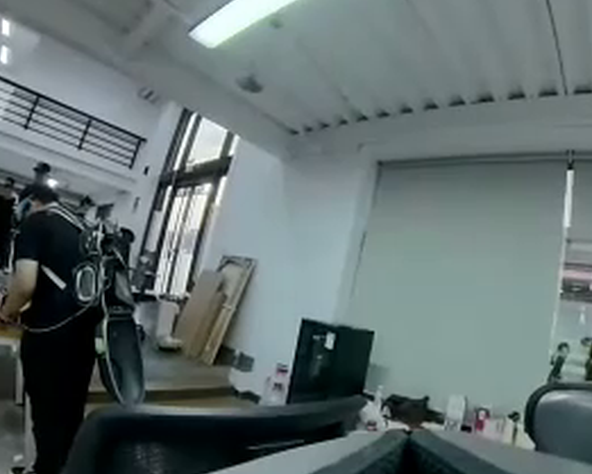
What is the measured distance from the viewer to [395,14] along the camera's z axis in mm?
1886

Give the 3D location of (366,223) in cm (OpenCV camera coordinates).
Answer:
(66.0, -13.6, 324.8)

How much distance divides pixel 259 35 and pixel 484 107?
1.80 meters

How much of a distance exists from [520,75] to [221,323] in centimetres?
370.4

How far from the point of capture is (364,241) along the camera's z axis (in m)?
3.23

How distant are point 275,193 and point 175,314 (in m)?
1.97

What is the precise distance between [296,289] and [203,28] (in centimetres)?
237.1

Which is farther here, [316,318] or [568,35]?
[316,318]

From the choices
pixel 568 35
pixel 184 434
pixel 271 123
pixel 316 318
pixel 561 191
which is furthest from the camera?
pixel 271 123

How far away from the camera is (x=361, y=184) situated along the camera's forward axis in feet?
10.59

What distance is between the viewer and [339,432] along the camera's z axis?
0.33m

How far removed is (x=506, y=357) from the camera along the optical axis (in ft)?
6.65

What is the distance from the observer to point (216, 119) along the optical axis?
3.46m

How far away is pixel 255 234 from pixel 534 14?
3477mm

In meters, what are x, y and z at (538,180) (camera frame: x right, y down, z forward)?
(1.810, -0.479, 2.168)

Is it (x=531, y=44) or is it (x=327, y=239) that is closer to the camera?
(x=531, y=44)

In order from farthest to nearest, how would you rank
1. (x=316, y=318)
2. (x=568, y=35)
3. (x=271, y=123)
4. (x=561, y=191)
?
(x=271, y=123) → (x=316, y=318) → (x=561, y=191) → (x=568, y=35)

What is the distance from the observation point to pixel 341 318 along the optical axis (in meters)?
3.10

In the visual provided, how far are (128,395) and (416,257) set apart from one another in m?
2.28

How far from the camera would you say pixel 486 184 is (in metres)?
2.48

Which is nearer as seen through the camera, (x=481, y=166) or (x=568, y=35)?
(x=568, y=35)

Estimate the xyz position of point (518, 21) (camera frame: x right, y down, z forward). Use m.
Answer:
(1.180, -1.302, 1.536)

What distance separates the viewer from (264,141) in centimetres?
383.4
